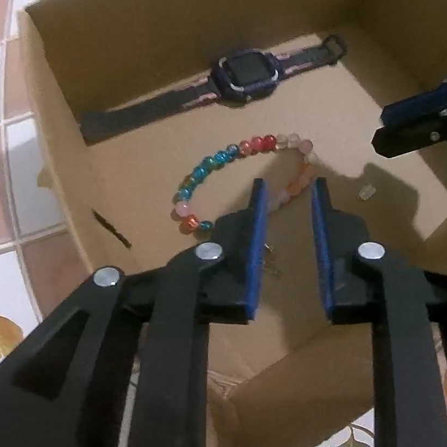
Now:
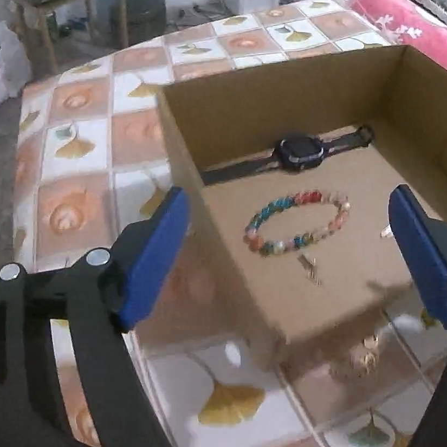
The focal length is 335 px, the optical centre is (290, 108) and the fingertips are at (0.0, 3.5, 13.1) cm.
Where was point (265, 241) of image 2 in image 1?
[200, 220]
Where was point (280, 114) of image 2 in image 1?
[221, 20]
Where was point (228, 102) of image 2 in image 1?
[150, 6]
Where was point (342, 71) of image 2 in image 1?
out of view
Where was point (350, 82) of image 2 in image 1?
out of view
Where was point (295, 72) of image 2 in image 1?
out of view
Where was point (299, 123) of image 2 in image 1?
[248, 32]
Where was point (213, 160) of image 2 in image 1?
[125, 92]
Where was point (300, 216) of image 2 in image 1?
[249, 175]
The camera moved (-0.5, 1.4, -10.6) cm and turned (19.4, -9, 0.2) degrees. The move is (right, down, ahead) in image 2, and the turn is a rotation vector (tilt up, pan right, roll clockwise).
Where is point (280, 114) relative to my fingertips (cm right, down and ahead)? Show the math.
In image 1: (221, 20)
Lens distortion: small
With the camera's turn undone = (221, 20) rotated by (-19.4, 9, -0.2) degrees = (276, 136)
Disparity in y = 136 - 114 = 22 px
Pixels from centre = 136 - 108 = 28 px
Depth = (focal length × move down - pixels from centre × move ahead) / disparity = (335 × 1.4 - 28 × (-10.6)) / 22 = (469 - (-296.8)) / 22 = 765.8 / 22 = 34.8 cm
Right of the camera = (x - centre x) × depth / focal length = (280 - 290) × 34.8 / 335 = -1.0 cm
Down from the camera = (y - centre y) × depth / focal length = (114 - 108) × 34.8 / 335 = 0.6 cm
Offset = (right, down, depth) - fingertips = (-1.0, 0.6, 34.8) - (0.0, 3.5, 13.1) = (-1.0, -2.9, 21.7) cm
Between the fingers? no
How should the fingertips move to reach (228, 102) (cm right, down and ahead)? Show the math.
In image 1: (150, 6)
Lens distortion: too large to triangulate
Depth ≈ 30.3 cm
Right of the camera = (x - centre x) × depth / focal length = (228 - 290) × 30.3 / 335 = -5.6 cm
Down from the camera = (y - centre y) × depth / focal length = (102 - 108) × 30.3 / 335 = -0.5 cm
Offset = (right, down, depth) - fingertips = (-5.6, -0.5, 30.3) - (0.0, 3.5, 13.1) = (-5.6, -4.0, 17.2) cm
Between the fingers? no
